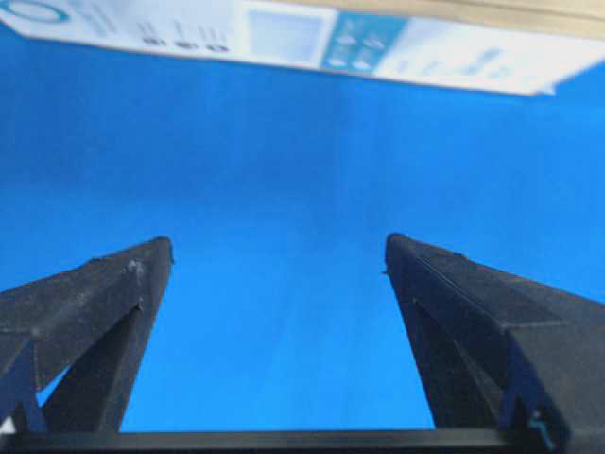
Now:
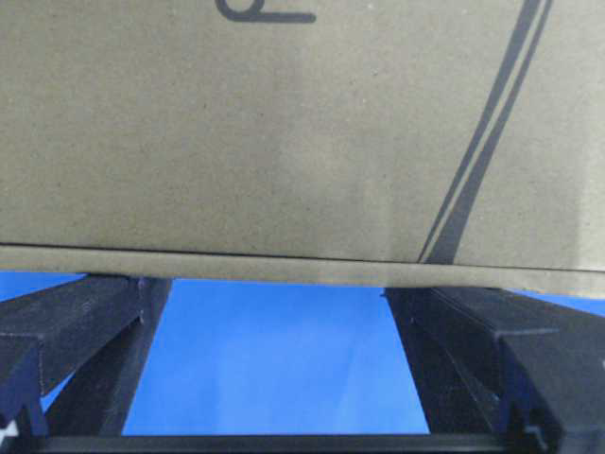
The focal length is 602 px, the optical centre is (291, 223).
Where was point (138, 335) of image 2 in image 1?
on the gripper
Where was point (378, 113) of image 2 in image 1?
out of view
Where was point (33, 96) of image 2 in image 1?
out of view
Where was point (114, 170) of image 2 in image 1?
out of view
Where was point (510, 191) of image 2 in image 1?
out of view
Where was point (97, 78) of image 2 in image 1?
out of view
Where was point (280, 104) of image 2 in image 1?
out of view
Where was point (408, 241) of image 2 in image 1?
out of view
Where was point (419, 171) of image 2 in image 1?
out of view
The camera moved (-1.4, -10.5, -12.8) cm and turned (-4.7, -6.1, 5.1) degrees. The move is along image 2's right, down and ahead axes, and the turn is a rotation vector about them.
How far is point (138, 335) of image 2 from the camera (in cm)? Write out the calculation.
Match in image 1: it moves with the camera, so can't triangulate
Depth ≈ 13.6 cm
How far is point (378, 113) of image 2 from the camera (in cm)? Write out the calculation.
Match in image 1: out of view, so can't triangulate
Depth ≈ 12.6 cm
